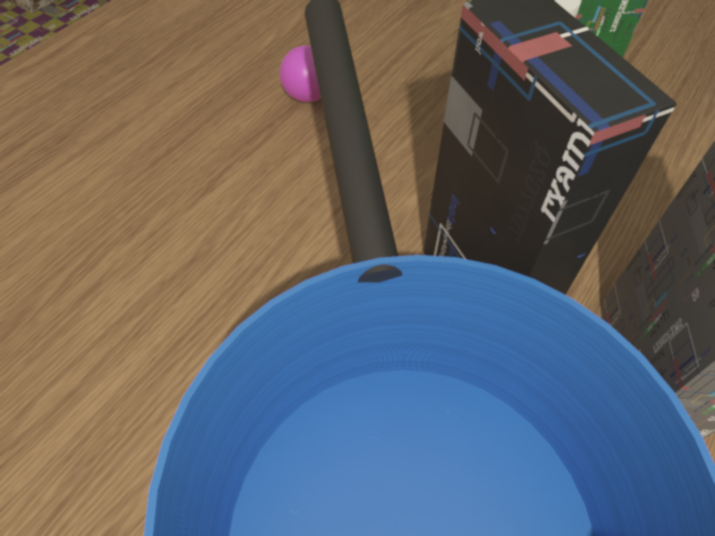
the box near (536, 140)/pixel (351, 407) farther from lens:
pixel (351, 407)
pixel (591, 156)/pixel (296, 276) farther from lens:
pixel (296, 276)
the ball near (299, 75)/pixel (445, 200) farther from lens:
the ball near (299, 75)
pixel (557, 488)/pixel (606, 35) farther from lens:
pixel (606, 35)
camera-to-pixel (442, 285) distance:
0.26 m
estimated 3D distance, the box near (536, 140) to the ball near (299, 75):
0.27 m
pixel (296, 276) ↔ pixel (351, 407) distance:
0.10 m
